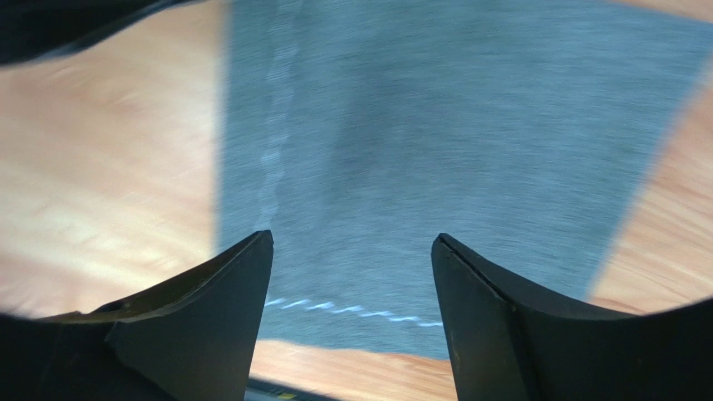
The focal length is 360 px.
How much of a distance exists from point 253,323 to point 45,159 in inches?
7.37

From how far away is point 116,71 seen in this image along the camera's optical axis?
19.6 centimetres

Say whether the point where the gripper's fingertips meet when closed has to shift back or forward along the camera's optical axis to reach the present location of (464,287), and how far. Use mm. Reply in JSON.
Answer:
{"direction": "back", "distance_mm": 44}

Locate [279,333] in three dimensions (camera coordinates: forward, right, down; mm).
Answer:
(269, -54, 101)

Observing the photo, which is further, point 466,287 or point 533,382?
point 466,287

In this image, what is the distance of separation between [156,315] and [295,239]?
0.567 feet

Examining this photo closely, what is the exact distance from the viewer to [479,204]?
0.234 metres

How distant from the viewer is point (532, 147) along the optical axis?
220mm

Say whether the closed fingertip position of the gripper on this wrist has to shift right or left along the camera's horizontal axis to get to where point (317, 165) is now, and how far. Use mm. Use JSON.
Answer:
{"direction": "left", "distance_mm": 20}

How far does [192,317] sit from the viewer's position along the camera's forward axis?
7.8 centimetres

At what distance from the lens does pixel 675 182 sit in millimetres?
232

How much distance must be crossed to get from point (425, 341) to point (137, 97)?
0.840 feet

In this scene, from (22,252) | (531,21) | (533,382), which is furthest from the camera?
(22,252)

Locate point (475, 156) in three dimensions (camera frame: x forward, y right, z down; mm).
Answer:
(221, 76, -27)

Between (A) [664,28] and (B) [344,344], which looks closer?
(A) [664,28]

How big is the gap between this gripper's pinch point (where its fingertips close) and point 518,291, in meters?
0.077

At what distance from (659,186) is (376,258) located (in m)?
0.192

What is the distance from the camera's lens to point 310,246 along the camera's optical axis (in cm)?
24.2

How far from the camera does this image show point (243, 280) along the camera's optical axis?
0.369 ft

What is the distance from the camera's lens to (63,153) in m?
0.212

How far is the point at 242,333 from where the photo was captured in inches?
4.39

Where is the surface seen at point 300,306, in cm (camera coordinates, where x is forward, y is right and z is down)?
(26.0, -3.7, 7.8)

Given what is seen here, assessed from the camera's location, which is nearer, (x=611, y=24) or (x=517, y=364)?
(x=517, y=364)

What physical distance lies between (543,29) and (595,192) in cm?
11.1

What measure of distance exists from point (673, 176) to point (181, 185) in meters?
0.315

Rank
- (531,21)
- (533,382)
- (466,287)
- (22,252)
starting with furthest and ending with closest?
(22,252) > (531,21) > (466,287) > (533,382)

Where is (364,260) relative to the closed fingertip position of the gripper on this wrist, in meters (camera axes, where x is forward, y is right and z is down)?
(0.098, 0.009, 0.025)
